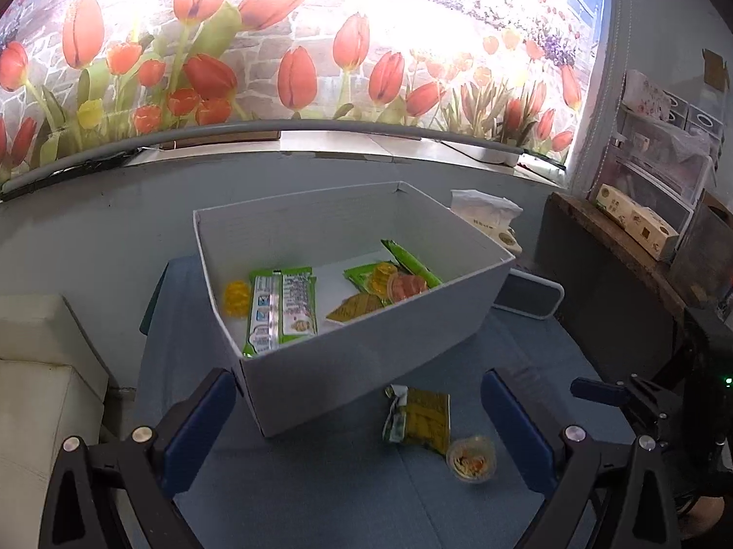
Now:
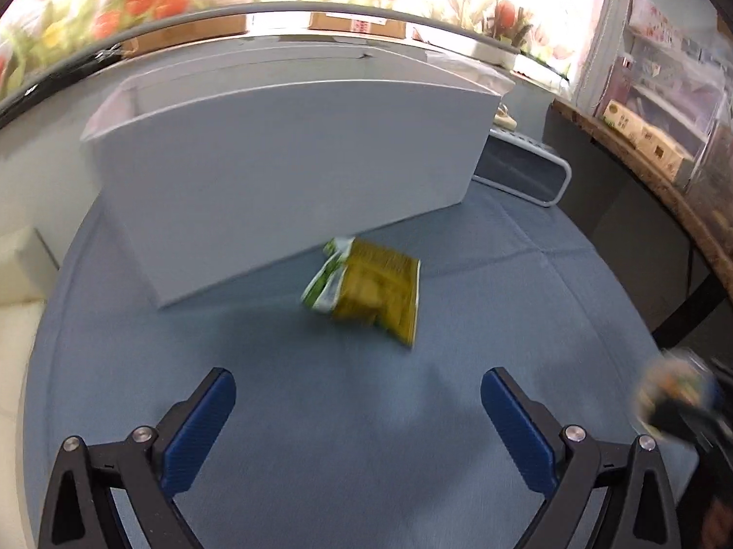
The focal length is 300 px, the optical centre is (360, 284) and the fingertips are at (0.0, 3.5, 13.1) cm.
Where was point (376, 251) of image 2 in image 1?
[422, 394]
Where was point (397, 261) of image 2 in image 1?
[436, 400]
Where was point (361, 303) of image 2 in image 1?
[418, 437]
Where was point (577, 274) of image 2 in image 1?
[566, 379]
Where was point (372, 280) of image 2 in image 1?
[423, 418]
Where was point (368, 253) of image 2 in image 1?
[418, 398]
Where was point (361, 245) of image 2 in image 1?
[413, 393]
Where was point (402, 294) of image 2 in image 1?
[441, 424]
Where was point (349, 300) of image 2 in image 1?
[410, 436]
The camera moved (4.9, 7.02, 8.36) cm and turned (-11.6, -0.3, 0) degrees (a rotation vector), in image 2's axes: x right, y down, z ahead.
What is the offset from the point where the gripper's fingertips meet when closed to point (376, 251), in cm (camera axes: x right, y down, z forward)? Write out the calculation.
Match in image 1: (422, 394)
Lens distortion: too large to triangulate
Depth by eye ≈ 19.0 cm
Right of the camera = (x - centre x) × depth / focal length = (376 - 360) × 19.0 / 300 = 1.0 cm
Down from the camera = (y - centre y) × depth / focal length = (251 - 284) × 19.0 / 300 = -2.1 cm
Offset = (right, down, depth) - fingertips = (1.0, -2.1, 19.0) - (0.0, 3.5, 13.1) = (1.0, -5.6, 5.9) cm
Between the fingers? no
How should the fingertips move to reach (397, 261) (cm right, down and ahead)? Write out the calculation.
Match in image 1: (436, 400)
Lens distortion: too large to triangulate
Depth by eye ≈ 19.3 cm
Right of the camera = (x - centre x) × depth / focal length = (397 - 360) × 19.3 / 300 = 2.4 cm
Down from the camera = (y - centre y) × depth / focal length = (261 - 284) × 19.3 / 300 = -1.5 cm
Offset = (right, down, depth) - fingertips = (2.4, -1.5, 19.3) - (0.0, 3.5, 13.1) = (2.4, -5.0, 6.2) cm
Between the fingers? no
